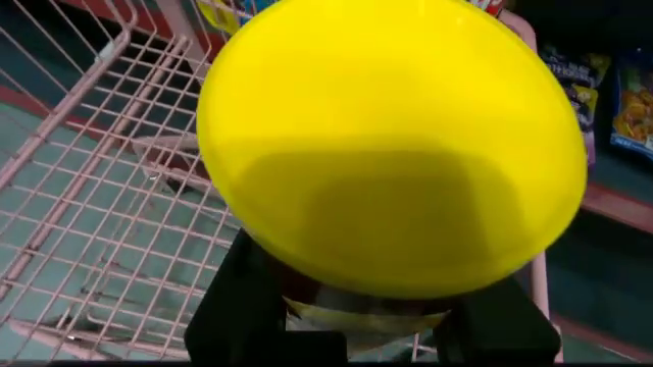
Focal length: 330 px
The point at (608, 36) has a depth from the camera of 58.1 cm.
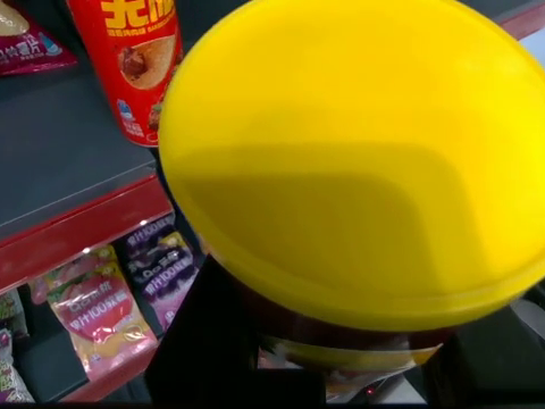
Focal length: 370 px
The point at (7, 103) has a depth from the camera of 35.0 cm.
